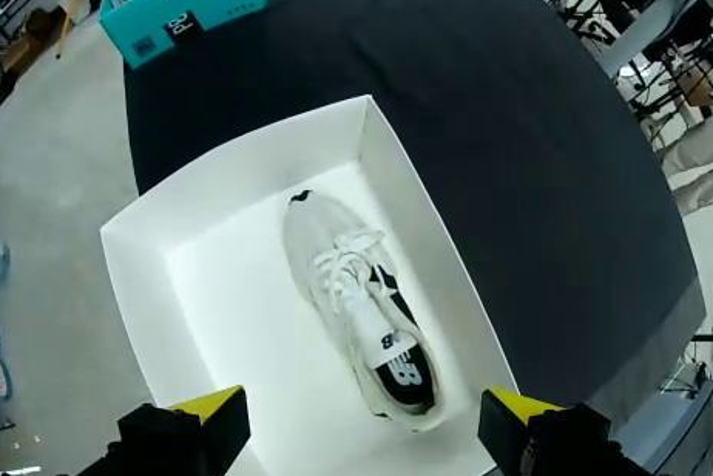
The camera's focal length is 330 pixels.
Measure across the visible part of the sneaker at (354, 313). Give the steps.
True size: about 8.3 cm
Edge pixels: (327, 325), (401, 295)
Size in pixels = sqrt((401 - 327)^2 + (325 - 295)^2) = 80 px
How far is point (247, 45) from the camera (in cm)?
44.0
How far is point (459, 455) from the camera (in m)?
0.300
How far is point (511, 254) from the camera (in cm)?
43.0
